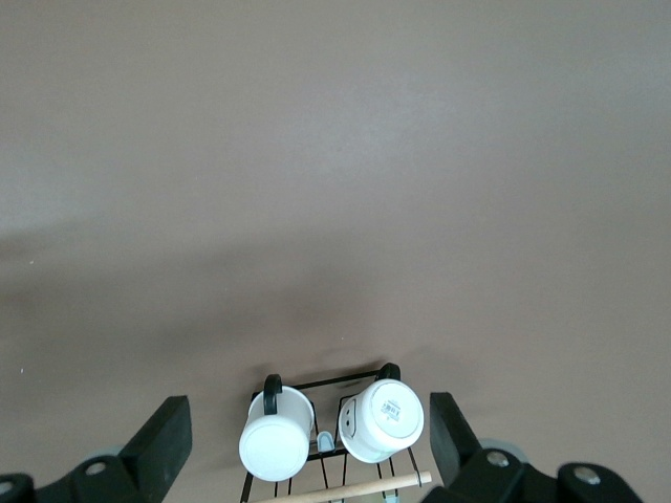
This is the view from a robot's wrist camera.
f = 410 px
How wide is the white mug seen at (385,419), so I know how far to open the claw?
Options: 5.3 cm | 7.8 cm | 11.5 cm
7.8 cm
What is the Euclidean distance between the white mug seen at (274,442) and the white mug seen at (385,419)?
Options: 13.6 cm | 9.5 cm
13.6 cm
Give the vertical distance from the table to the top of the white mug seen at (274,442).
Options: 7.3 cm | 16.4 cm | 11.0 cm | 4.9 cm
16.4 cm
